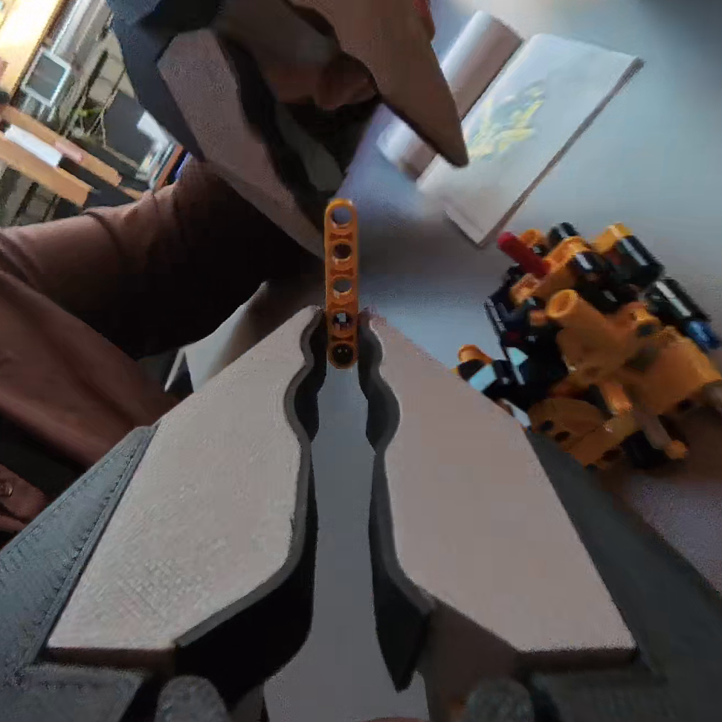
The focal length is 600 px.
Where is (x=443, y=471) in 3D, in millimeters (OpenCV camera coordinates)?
(12, 16, 88)

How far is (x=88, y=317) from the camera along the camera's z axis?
1.569 ft

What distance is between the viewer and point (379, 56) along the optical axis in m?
0.16

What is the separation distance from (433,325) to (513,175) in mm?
83

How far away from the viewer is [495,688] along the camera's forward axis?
6.0 cm

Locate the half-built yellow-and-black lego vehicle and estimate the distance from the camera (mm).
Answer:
(598, 347), 151 mm

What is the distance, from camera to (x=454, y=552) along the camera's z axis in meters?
0.07

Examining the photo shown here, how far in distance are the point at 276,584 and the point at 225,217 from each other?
0.43 meters

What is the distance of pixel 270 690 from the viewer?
0.26 m

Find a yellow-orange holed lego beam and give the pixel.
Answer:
(340, 277)

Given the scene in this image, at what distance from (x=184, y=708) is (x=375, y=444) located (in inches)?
2.56

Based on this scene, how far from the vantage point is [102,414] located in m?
0.42

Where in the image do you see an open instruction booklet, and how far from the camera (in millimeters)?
[533, 123], 305 millimeters

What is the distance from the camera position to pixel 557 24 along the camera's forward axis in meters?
0.34

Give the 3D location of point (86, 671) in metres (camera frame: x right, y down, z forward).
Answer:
(-0.029, 0.032, 0.061)

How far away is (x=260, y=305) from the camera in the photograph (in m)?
0.56
